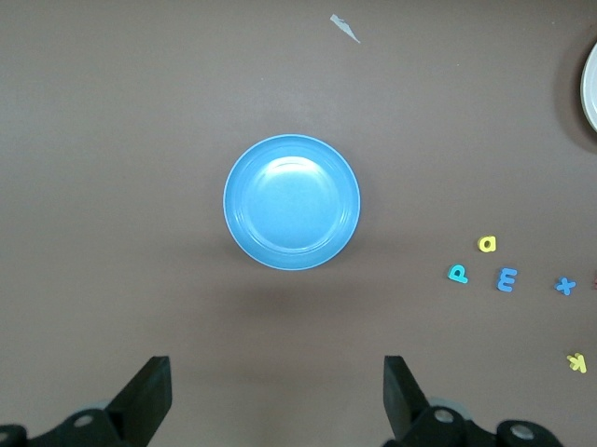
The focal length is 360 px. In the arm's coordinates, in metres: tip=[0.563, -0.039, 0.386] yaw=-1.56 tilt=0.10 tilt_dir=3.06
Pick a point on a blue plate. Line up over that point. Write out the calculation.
Blue plate: pixel (291, 203)
Spot straight below the gripper: (296, 220)
Error right in the image ≈ -0.008 m
Error up in the image ≈ 0.026 m
Image right, in the arm's axes = (cos(yaw), sin(yaw)) = (cos(-1.56), sin(-1.56)) = (0.011, -1.000)
Image up, in the arm's axes = (-sin(yaw), cos(yaw)) = (1.000, 0.011)
Move = error right × image right + error up × image up = -0.008 × (0.011, -1.000) + 0.026 × (1.000, 0.011) = (0.026, 0.008) m
Target = tip + move = (0.563, -0.039) + (0.026, 0.008) = (0.589, -0.031) m
Distance to move = √(0.026² + 0.008²) = 0.027 m
Lined up before the move (within 0.02 m)? 0.027 ≥ 0.02, so no
